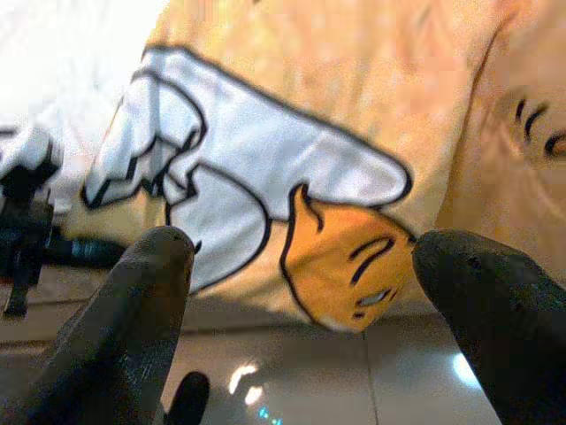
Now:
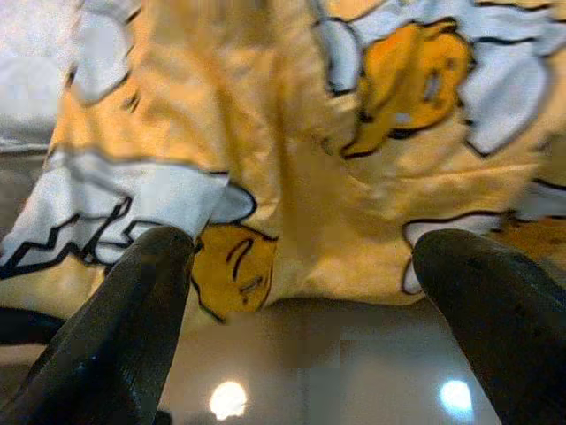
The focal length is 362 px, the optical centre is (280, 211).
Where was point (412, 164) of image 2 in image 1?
out of view
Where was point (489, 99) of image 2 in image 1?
out of view
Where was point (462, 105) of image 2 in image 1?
out of view
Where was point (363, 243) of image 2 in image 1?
hidden
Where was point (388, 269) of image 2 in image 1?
hidden
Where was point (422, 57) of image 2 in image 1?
out of view
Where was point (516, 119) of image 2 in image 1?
out of view
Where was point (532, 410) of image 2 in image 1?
on the gripper
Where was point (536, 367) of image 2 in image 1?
on the gripper
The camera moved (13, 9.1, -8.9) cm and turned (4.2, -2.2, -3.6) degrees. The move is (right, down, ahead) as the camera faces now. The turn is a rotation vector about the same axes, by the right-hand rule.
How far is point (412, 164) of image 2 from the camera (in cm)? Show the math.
In image 1: out of view, so can't triangulate
Depth by eye ≈ 36.8 cm
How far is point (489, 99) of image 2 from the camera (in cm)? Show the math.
In image 1: out of view, so can't triangulate
Depth by eye ≈ 34.5 cm
